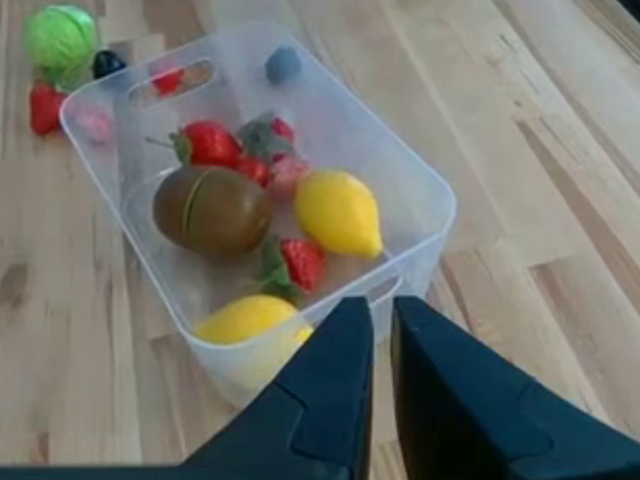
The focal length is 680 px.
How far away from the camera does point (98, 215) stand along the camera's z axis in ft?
1.40

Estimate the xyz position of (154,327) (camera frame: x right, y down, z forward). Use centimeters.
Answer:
(-9.1, 4.8, 37.6)

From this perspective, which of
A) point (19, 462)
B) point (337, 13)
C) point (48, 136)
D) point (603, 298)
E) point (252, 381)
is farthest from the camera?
point (337, 13)

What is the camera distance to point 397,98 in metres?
0.48

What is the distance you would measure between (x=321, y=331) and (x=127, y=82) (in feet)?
1.28

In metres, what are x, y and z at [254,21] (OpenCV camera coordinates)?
(-0.053, -0.177, 0.541)

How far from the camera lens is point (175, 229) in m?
0.36

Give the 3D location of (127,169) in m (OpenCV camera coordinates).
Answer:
(-0.128, -0.047, 0.449)

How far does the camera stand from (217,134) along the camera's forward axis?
0.40 meters

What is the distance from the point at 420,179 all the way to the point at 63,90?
0.992 feet

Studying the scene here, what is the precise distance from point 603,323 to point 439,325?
30.4 cm

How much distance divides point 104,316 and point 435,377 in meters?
0.33

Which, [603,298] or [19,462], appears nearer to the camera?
[19,462]

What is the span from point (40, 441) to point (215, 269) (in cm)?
12.6

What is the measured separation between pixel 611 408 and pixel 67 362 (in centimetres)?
28.1

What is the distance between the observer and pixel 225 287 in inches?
15.27

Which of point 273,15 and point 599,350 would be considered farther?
point 273,15

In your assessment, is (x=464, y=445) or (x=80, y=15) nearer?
(x=464, y=445)

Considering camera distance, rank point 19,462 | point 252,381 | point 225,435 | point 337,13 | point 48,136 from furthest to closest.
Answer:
point 337,13 > point 48,136 > point 19,462 > point 252,381 > point 225,435

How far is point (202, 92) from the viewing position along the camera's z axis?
19.19 inches

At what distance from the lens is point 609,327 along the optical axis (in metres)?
0.36

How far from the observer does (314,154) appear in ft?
1.44

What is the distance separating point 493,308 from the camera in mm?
372
